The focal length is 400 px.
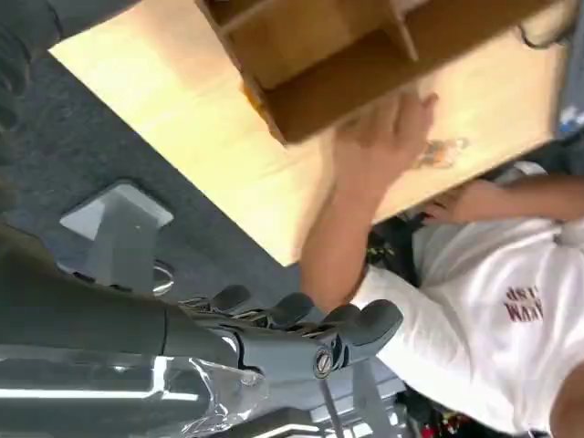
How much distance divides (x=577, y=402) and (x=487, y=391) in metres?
0.134

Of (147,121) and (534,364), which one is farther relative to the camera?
(534,364)

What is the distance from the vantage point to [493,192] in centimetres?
71.7

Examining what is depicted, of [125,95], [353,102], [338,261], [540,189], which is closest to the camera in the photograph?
[353,102]

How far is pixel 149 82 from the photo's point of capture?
0.348 metres

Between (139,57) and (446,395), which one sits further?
(446,395)

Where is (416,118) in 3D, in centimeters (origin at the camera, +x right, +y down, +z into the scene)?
(12.8, -10.4, 41.0)

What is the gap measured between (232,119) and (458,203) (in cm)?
46.9

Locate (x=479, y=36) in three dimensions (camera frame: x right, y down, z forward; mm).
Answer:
(113, -110, 240)

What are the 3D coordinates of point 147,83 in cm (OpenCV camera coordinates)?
(-12.9, -12.1, 34.8)

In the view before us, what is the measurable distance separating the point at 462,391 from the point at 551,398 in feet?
0.472

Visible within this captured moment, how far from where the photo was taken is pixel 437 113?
18.92 inches

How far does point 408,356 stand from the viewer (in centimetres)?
65.0

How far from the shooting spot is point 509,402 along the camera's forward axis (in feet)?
2.198

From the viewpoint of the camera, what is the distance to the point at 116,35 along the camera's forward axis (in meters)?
0.310

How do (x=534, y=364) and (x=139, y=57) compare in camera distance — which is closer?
(x=139, y=57)

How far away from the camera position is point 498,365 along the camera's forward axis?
674mm

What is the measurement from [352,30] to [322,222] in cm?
30.8

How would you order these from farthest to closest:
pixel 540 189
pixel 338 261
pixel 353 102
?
pixel 540 189, pixel 338 261, pixel 353 102

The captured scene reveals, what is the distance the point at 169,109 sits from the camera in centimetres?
37.4

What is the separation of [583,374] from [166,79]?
0.786 m

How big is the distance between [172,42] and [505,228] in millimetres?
694

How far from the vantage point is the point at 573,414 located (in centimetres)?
63.8
